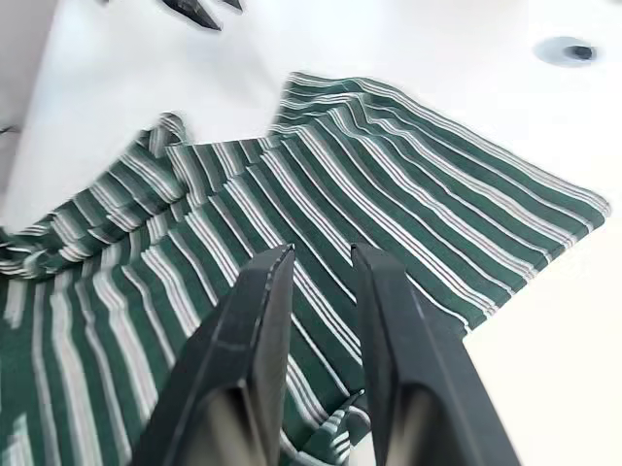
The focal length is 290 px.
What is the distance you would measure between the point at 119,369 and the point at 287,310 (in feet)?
0.510

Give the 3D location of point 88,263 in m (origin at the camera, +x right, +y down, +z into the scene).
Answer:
(-0.180, 0.014, 0.236)

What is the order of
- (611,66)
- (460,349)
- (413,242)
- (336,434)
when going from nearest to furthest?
(460,349)
(336,434)
(413,242)
(611,66)

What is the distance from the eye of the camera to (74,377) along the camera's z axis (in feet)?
0.599

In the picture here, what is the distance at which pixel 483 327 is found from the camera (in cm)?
17.0

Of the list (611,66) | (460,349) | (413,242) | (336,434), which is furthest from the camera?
(611,66)

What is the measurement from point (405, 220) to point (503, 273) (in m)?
0.069

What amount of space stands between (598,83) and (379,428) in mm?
371

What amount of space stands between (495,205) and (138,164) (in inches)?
12.00

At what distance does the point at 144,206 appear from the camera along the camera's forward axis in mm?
251

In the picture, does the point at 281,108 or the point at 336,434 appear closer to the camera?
the point at 336,434

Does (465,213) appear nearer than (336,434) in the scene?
No

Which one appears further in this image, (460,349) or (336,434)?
(336,434)

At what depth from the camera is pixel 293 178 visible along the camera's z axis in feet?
0.793

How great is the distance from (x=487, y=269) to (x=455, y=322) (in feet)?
0.140

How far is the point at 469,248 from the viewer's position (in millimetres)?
195

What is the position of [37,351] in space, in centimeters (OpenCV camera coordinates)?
(-18.7, 7.2, 19.7)

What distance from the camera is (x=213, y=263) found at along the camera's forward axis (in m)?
0.211

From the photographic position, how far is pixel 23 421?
172 mm

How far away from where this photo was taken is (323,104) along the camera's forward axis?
289mm

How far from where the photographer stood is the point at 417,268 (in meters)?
0.192

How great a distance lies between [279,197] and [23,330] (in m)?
0.208

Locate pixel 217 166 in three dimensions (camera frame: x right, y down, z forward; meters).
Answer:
(-0.085, -0.069, 0.258)
